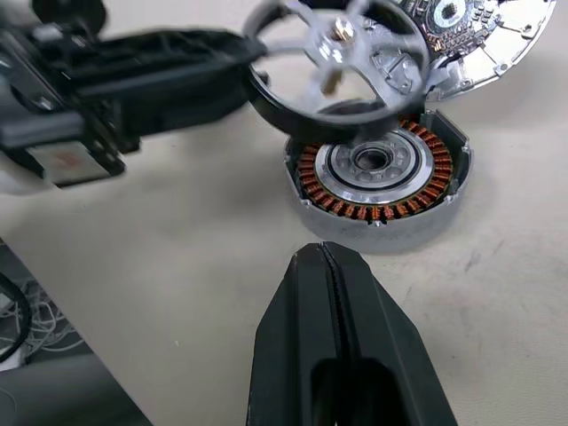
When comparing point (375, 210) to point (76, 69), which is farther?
point (375, 210)

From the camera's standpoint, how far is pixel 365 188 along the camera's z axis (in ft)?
0.563

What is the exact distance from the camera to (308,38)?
0.129 meters

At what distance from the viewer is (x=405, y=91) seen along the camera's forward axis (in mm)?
143

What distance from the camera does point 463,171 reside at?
16.4cm

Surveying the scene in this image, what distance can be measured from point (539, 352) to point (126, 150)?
0.607ft

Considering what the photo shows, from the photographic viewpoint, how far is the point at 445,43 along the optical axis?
0.183m

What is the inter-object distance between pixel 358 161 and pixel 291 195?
0.043 m

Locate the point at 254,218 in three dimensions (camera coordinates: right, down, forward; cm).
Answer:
(-1.4, 0.3, 19.6)

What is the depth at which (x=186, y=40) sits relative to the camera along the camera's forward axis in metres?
0.121

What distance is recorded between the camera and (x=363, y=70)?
13.0cm

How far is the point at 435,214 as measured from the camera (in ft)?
0.521

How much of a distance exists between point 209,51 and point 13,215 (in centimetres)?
19.7

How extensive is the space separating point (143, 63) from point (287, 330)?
0.339 ft

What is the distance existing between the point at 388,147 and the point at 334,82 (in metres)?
0.060

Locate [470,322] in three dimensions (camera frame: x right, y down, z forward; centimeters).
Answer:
(8.1, 4.6, 14.6)

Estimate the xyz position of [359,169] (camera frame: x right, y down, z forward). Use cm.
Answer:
(4.1, -2.2, 17.8)

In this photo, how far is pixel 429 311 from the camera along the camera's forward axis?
0.151 m

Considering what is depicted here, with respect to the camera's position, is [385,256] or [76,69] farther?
[385,256]

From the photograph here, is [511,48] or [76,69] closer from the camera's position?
[76,69]

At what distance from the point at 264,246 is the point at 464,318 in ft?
0.321
